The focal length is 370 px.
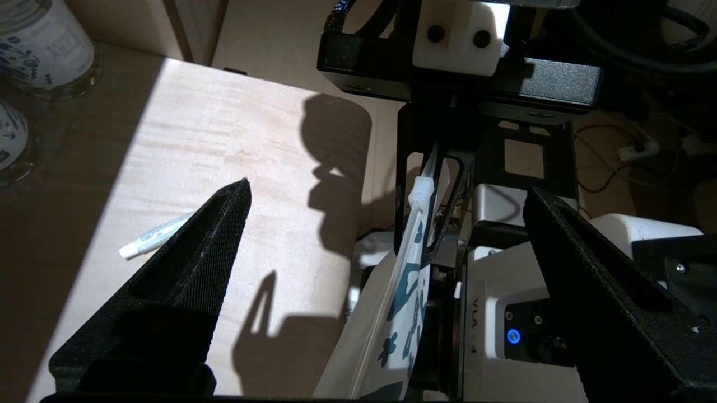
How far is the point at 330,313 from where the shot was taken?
0.994 feet

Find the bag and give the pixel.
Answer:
(392, 303)

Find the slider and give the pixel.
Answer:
[421, 193]

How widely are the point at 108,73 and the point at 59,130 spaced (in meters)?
0.067

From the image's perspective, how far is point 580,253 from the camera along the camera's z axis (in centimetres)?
9.0

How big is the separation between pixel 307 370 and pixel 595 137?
5.037ft

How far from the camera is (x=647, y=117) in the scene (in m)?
1.492

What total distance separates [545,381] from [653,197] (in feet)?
4.935

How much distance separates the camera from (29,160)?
0.284 metres

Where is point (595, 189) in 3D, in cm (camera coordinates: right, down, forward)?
(88.0, -6.9, 134.7)

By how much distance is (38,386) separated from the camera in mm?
248

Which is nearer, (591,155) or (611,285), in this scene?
(611,285)

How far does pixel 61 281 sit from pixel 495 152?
48.5 centimetres

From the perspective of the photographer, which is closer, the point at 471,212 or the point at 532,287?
the point at 532,287

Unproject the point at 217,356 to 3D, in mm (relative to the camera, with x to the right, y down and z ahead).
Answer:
(-107, 112, 274)

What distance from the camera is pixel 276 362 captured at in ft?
0.925

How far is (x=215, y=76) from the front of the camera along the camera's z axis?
34.9 cm

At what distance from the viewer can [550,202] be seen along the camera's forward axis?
0.109 m

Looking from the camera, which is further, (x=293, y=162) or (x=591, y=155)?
(x=591, y=155)
